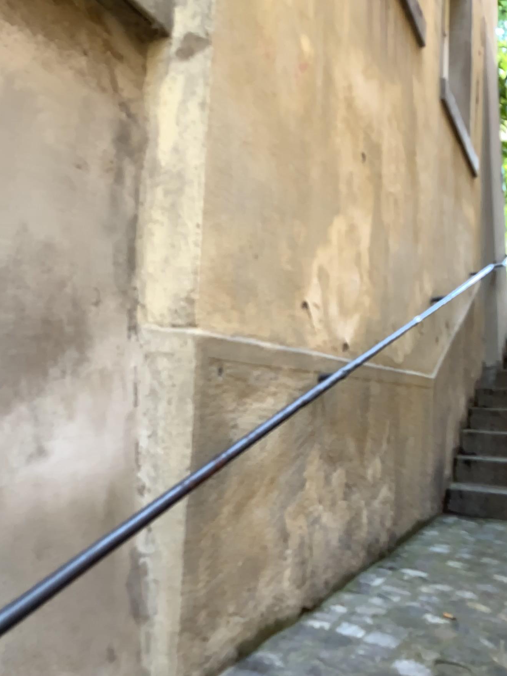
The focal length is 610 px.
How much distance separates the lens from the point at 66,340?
121cm

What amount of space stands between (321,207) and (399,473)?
1396mm

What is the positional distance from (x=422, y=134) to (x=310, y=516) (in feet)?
8.07

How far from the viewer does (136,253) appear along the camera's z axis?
4.61ft

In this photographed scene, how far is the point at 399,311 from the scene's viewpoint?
2.92 m

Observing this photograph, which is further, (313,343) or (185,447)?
(313,343)

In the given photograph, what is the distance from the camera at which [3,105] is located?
115 centimetres

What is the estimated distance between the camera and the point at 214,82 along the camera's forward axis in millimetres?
1448

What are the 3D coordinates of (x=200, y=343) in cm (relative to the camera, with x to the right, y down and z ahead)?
(-12, 1, 132)

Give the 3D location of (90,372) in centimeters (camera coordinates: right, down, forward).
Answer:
(-34, 7, 124)

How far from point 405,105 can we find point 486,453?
2.26 meters

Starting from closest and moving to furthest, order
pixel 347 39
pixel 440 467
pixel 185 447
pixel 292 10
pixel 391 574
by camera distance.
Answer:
pixel 185 447, pixel 292 10, pixel 391 574, pixel 347 39, pixel 440 467

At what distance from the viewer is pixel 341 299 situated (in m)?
2.17

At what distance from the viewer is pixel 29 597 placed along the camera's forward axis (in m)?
0.83

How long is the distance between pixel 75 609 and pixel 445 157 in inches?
150

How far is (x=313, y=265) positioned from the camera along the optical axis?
194 cm

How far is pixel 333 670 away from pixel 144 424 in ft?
2.32

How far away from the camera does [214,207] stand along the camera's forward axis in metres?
1.43

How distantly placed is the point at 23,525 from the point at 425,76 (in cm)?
332

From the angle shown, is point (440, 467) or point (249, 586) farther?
point (440, 467)

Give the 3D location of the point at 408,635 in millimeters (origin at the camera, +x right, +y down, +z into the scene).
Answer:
(406, 779, 1577)

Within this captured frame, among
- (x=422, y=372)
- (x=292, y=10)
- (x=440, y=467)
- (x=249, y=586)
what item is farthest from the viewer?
(x=440, y=467)

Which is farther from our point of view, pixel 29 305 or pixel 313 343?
pixel 313 343
